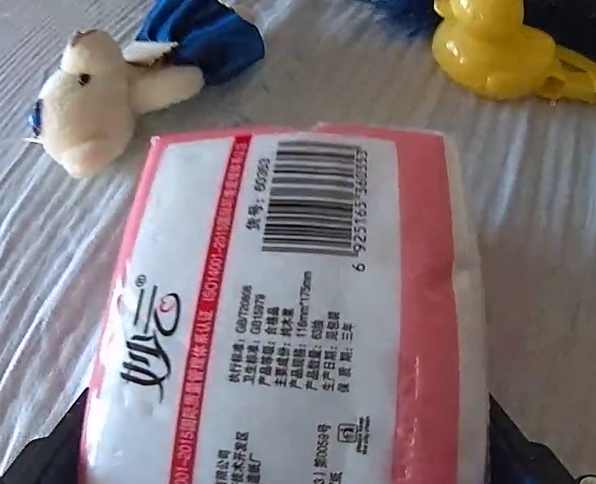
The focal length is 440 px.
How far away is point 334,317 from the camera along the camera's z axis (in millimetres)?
82

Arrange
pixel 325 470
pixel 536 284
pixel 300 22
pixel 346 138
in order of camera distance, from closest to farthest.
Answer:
pixel 325 470 < pixel 346 138 < pixel 536 284 < pixel 300 22

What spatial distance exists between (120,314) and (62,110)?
0.326 feet

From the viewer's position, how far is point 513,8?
0.145 m

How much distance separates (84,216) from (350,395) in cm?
12.8

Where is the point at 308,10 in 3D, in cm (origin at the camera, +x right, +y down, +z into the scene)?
(0.6, -12.2, 21.0)

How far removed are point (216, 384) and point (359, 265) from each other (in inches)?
1.40

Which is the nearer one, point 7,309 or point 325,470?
point 325,470

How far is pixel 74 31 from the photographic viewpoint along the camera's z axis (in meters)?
0.226

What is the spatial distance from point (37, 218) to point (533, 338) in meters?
0.188

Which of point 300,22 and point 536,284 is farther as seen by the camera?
point 300,22

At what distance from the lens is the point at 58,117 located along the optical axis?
0.142 m

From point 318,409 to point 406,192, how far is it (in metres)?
0.048

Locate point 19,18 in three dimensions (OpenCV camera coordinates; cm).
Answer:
(-20.6, -17.3, 25.2)

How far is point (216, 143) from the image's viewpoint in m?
0.101

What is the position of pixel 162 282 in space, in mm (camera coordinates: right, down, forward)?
(-28, 8, 87)

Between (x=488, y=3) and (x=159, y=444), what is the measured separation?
0.181 meters

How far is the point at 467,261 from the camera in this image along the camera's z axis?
86mm

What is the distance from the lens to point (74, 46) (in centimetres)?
13.9

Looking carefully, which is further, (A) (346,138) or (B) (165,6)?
(B) (165,6)

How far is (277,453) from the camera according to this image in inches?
2.82

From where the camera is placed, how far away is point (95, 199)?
0.160 metres

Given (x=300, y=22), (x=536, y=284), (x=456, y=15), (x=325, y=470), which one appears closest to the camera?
(x=325, y=470)
